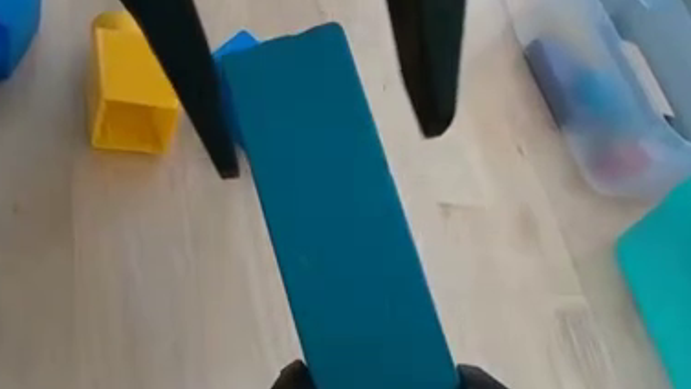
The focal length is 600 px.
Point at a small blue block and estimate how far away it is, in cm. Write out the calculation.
Location: (347, 255)
Opposite edges: (275, 251), (402, 210)
Span in pixels = √((402 - 275)² + (251 - 210)²) = 133 px
True span ≈ 2.3 cm
Distance from the camera = focal length · true span / span in pixels = 600 · 2.3 / 133 = 10.4 cm
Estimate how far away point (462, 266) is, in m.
0.316
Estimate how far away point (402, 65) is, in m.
0.112
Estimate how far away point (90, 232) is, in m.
0.231
